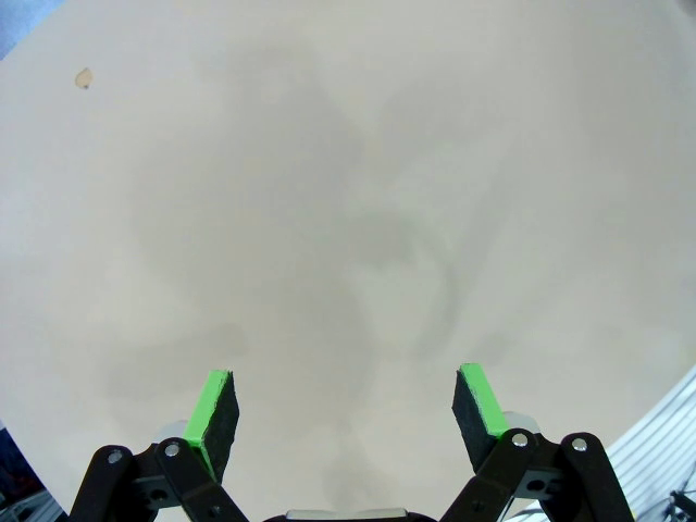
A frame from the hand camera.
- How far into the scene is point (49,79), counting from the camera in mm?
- 231 mm
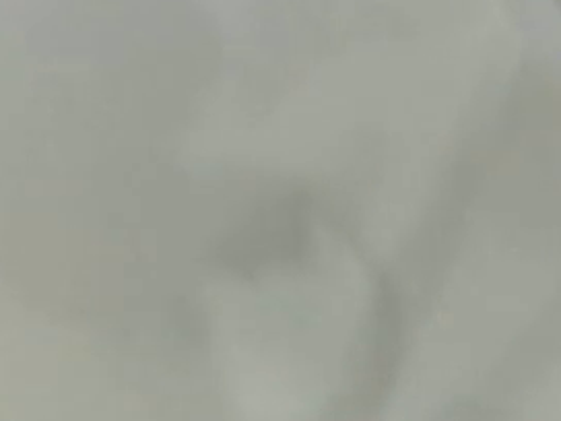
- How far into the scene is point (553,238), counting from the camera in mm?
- 274 mm
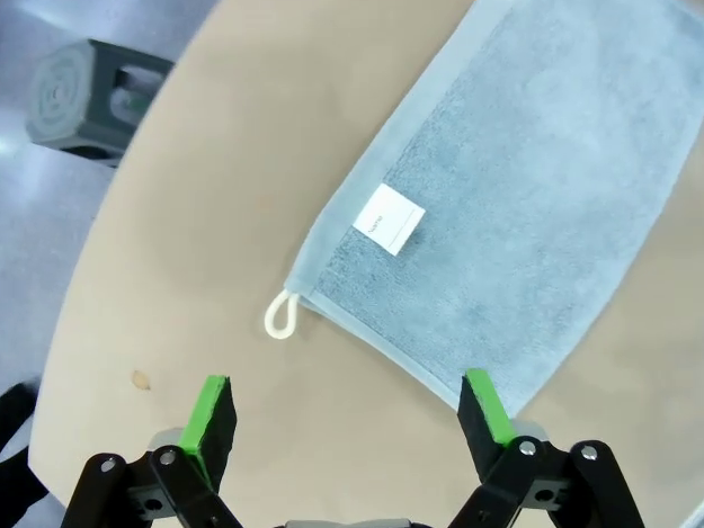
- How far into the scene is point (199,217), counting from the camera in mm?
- 262 mm
